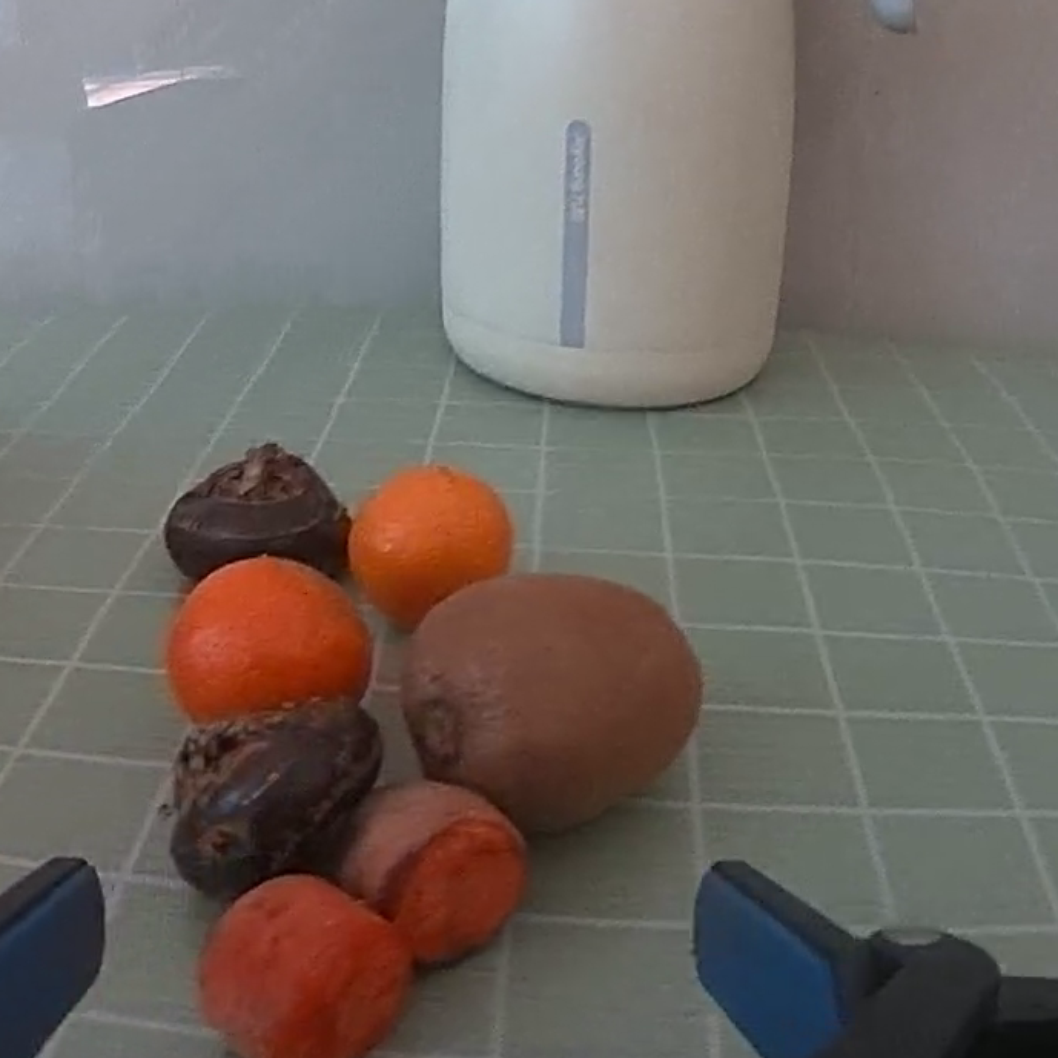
Input: For reaching the brown fuzzy kiwi located at (552, 697), does the tall cream-and-blue thermos jug located at (625, 57) go up or down in the picture?
Output: Down.
Input: To end up at the tall cream-and-blue thermos jug located at (625, 57), does the brown fuzzy kiwi located at (552, 697) have to move farther from the camera or closer to it?
Output: Farther.
Input: Is the brown fuzzy kiwi located at (552, 697) less than 1 in wide?
Output: Nope.
